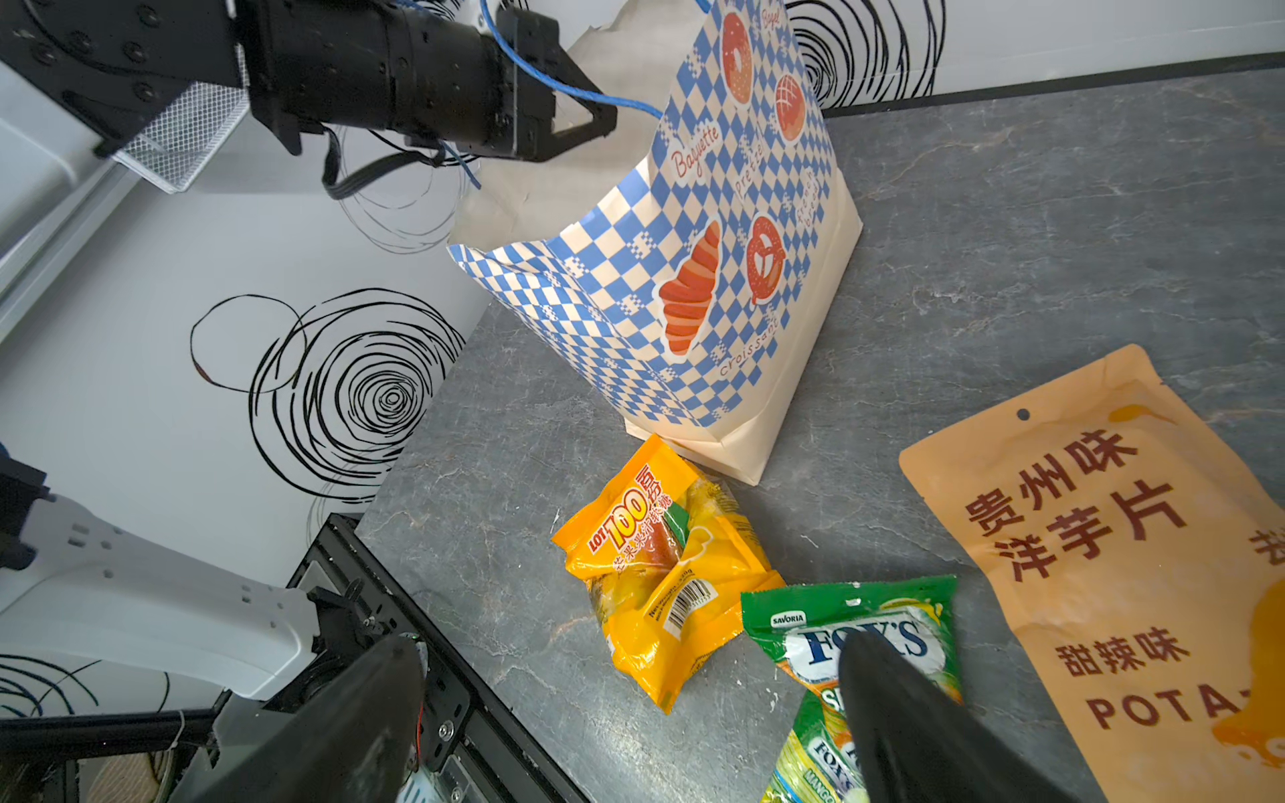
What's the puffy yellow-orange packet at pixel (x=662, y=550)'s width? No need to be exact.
The puffy yellow-orange packet at pixel (x=662, y=550): about 0.15 m.
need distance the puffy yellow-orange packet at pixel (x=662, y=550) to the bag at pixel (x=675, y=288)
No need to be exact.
Close to 0.19 m.
